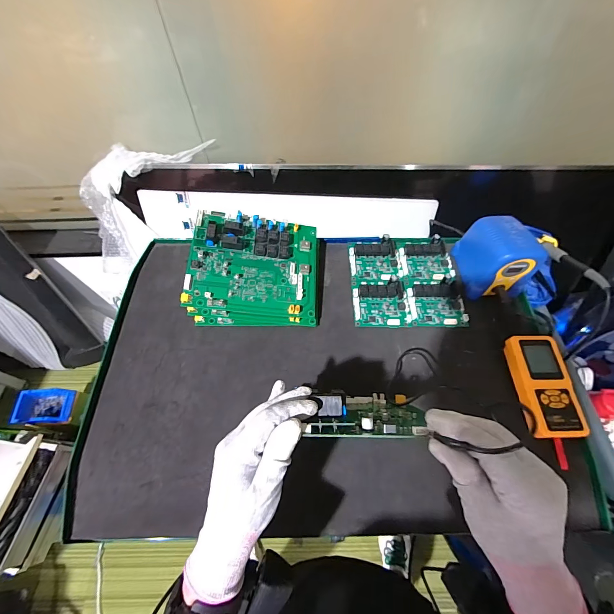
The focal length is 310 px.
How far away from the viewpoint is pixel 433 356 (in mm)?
488

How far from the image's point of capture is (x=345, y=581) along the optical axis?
0.361 m

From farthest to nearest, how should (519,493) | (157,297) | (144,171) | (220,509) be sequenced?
(144,171), (157,297), (220,509), (519,493)

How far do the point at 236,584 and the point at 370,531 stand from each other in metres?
0.209

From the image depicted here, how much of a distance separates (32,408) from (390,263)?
1253mm

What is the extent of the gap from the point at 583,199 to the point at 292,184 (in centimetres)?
106.3

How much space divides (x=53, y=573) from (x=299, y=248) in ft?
4.520

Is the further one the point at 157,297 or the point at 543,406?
the point at 157,297

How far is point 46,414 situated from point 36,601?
0.583m

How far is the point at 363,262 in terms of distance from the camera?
575 millimetres

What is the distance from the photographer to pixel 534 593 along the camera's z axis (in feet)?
0.661

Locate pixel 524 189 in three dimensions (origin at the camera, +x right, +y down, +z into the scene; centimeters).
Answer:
(84.9, -46.0, 121.7)

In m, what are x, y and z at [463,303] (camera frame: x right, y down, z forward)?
(0.269, -0.005, 0.534)

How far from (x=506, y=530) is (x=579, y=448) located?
0.315 meters

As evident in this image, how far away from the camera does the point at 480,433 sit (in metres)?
0.220

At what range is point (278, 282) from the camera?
0.503 metres

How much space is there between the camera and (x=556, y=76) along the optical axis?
1210 millimetres

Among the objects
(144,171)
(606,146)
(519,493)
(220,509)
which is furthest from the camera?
(606,146)

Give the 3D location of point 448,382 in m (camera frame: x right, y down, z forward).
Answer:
(0.211, 0.112, 0.466)

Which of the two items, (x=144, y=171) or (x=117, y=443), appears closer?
(x=117, y=443)

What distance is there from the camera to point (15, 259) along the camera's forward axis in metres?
0.936

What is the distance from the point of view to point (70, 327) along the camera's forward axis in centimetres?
120.3
